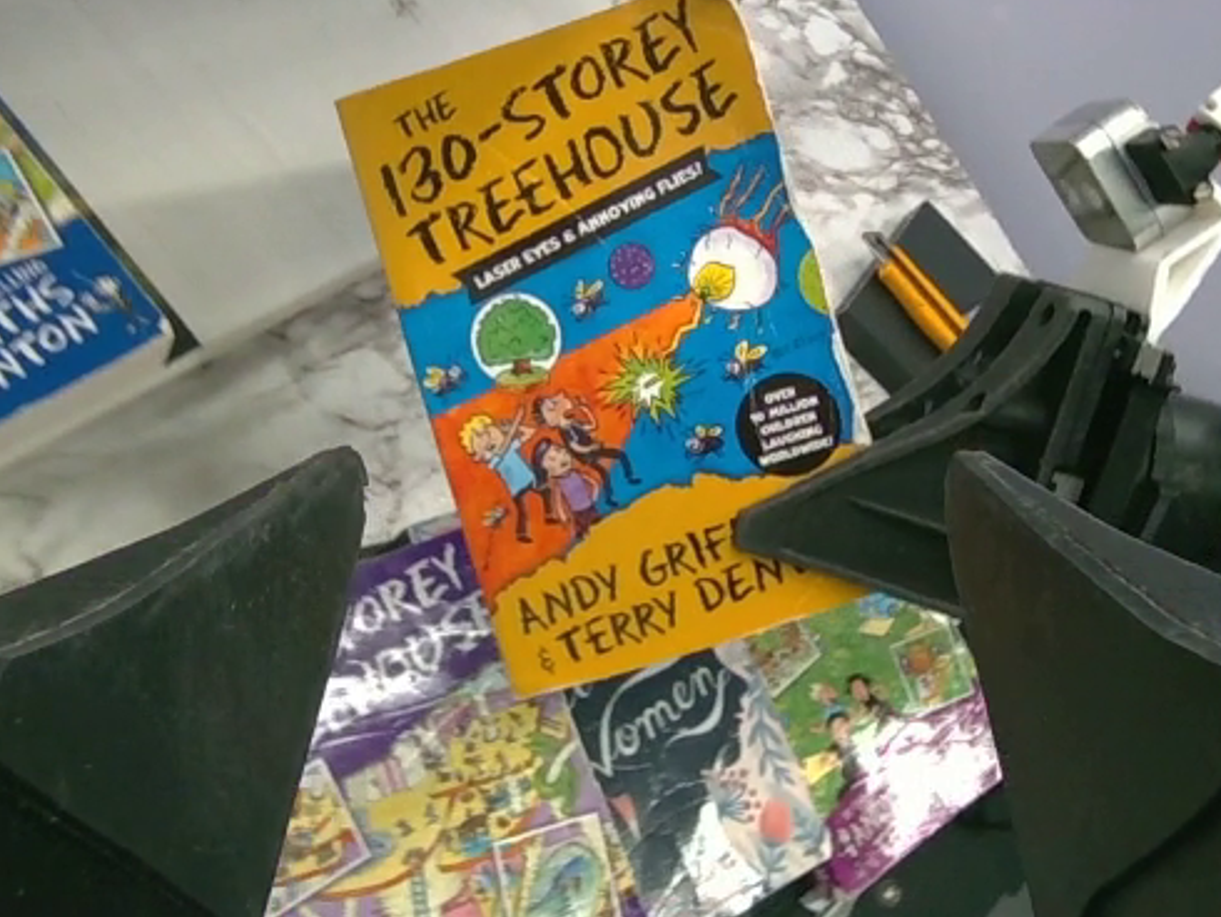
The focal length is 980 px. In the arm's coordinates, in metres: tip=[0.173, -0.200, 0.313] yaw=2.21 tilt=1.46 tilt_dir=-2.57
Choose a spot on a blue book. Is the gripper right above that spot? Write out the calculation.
Blue book: at (28, 327)
Going straight down, the gripper lands at: (310, 743)
Gap right in the image ≈ -0.115 m
Gap up in the image ≈ 0.103 m
Image right, in the arm's axes = (cos(yaw), sin(yaw)) = (cos(2.21), sin(2.21)) = (-0.597, 0.803)
Image up, in the arm's axes = (-sin(yaw), cos(yaw)) = (-0.803, -0.597)
Move = gap right × image right + gap up × image up = -0.115 × (-0.597, 0.803) + 0.103 × (-0.803, -0.597) = (-0.014, -0.154) m
New position = tip + move = (0.173, -0.200) + (-0.014, -0.154) = (0.159, -0.354) m
Distance to move = √((-0.014)² + (-0.154)²) = 0.155 m
Lined up (within 0.02 m)? 0.155 ≥ 0.02, so no
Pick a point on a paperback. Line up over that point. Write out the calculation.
Paperback: at (599, 257)
Going straight down, the gripper lands at: (310, 743)
Gap right in the image ≈ 0.031 m
Gap up in the image ≈ 0.121 m
Image right, in the arm's axes = (cos(yaw), sin(yaw)) = (cos(2.21), sin(2.21)) = (-0.597, 0.803)
Image up, in the arm's axes = (-sin(yaw), cos(yaw)) = (-0.803, -0.597)
Move = gap right × image right + gap up × image up = 0.031 × (-0.597, 0.803) + 0.121 × (-0.803, -0.597) = (-0.116, -0.047) m
New position = tip + move = (0.173, -0.200) + (-0.116, -0.047) = (0.057, -0.247) m
Distance to move = √((-0.116)² + (-0.047)²) = 0.125 m
Lined up before moving (within 0.02 m)? 0.125 ≥ 0.02, so no
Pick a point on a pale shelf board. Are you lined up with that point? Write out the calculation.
Pale shelf board: at (178, 41)
Going straight down, the gripper lands at: (310, 743)
Gap right in the image ≈ -0.113 m
Gap up in the image ≈ 0.270 m
Image right, in the arm's axes = (cos(yaw), sin(yaw)) = (cos(2.21), sin(2.21)) = (-0.597, 0.803)
Image up, in the arm's axes = (-sin(yaw), cos(yaw)) = (-0.803, -0.597)
Move = gap right × image right + gap up × image up = -0.113 × (-0.597, 0.803) + 0.270 × (-0.803, -0.597) = (-0.149, -0.252) m
New position = tip + move = (0.173, -0.200) + (-0.149, -0.252) = (0.024, -0.452) m
Distance to move = √((-0.149)² + (-0.252)²) = 0.293 m
Lined up (within 0.02 m)? 0.293 ≥ 0.02, so no
